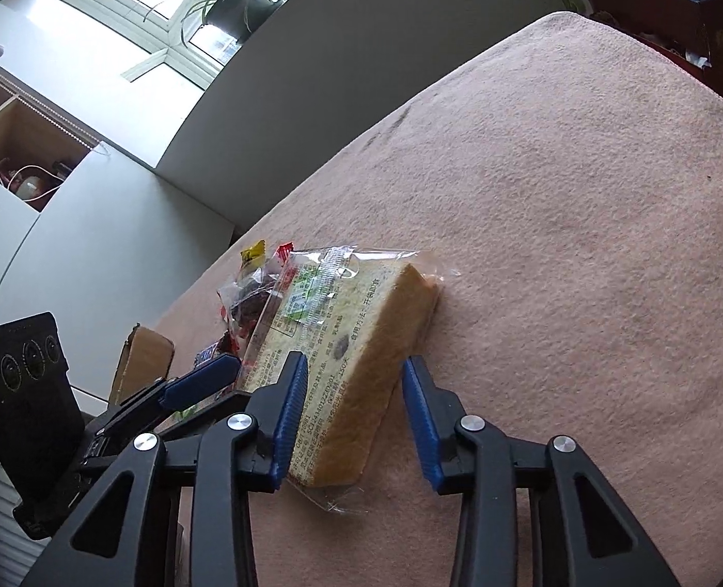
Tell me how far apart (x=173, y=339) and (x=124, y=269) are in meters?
0.317

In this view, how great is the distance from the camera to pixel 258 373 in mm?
155

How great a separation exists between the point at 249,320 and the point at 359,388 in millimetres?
128

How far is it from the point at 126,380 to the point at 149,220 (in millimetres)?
513

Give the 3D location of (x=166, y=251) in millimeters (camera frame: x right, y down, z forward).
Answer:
(-492, -102, 689)

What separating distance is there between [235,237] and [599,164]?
3.161ft

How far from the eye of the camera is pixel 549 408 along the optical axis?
8.9 cm

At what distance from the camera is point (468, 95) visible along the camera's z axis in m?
0.194

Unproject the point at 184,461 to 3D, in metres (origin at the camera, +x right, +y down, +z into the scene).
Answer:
(-0.045, 0.044, 0.064)

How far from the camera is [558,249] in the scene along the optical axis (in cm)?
11.2

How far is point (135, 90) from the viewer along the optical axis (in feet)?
2.324

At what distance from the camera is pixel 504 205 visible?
0.139 metres

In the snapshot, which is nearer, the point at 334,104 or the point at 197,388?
the point at 197,388

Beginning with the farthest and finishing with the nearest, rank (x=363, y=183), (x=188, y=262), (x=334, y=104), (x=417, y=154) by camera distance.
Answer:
(x=188, y=262)
(x=334, y=104)
(x=363, y=183)
(x=417, y=154)

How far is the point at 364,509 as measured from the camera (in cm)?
11.6

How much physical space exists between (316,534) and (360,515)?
3.2 centimetres

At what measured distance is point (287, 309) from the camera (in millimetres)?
158

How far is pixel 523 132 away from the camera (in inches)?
5.78

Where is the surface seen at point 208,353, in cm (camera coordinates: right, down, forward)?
(-13.8, 5.6, 26.1)

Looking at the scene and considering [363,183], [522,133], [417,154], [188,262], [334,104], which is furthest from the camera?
[188,262]

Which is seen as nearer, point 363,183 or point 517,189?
point 517,189

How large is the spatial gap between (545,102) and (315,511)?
0.259m

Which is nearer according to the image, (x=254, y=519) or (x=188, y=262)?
(x=254, y=519)
